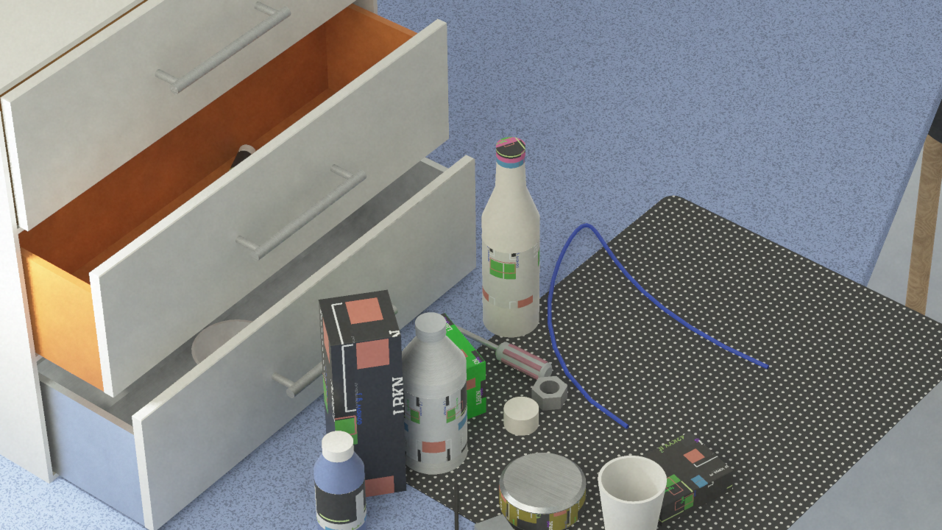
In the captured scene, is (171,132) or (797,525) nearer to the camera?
(171,132)

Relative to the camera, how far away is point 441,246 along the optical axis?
3003 mm

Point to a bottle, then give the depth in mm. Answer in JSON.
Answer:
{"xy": [511, 247], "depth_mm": 2924}

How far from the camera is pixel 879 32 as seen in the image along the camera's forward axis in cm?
342.1

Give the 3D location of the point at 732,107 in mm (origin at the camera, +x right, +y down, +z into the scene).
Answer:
(304, -183, 3311)

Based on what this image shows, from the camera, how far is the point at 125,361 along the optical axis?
2.685 meters

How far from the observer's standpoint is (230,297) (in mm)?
2785

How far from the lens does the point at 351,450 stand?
107.01 inches

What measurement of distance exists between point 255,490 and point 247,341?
160mm

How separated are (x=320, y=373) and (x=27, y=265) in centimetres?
33.3

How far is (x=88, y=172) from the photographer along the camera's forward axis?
2672 mm

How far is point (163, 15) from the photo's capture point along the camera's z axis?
2.667 m

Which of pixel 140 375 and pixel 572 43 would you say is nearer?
pixel 140 375

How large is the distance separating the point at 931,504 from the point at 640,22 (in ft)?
2.583

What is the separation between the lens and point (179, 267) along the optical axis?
2694mm

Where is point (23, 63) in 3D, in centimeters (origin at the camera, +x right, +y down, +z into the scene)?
(-40.3, -18.1, 256.9)

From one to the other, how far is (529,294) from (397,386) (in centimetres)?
28.5

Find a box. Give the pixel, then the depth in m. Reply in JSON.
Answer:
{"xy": [689, 476], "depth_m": 2.800}
